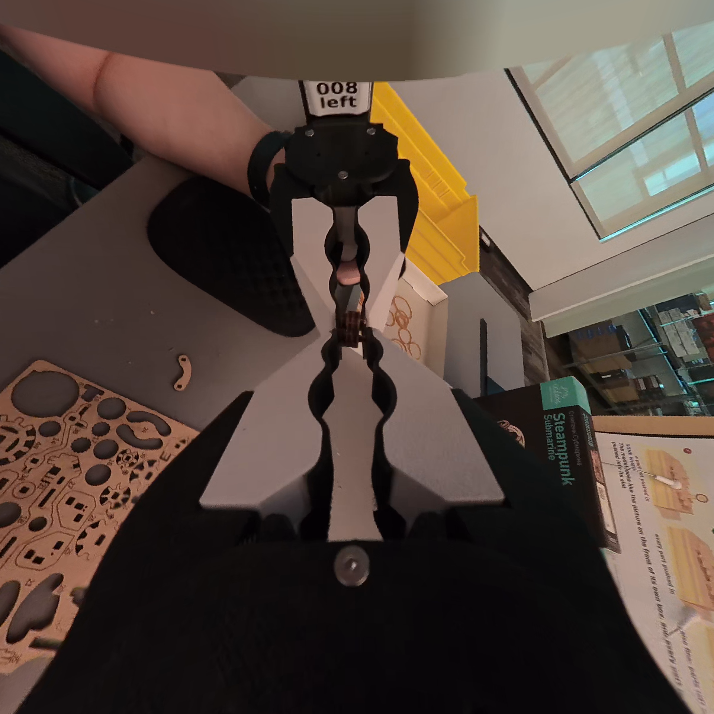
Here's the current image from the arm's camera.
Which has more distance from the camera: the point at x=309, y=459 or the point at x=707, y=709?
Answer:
the point at x=707, y=709
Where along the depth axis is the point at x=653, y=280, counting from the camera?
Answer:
272.5 cm
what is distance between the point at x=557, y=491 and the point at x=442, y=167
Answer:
60.7 cm
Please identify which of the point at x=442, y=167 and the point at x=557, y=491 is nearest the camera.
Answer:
the point at x=557, y=491
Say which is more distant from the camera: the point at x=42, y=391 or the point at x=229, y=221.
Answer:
the point at x=229, y=221
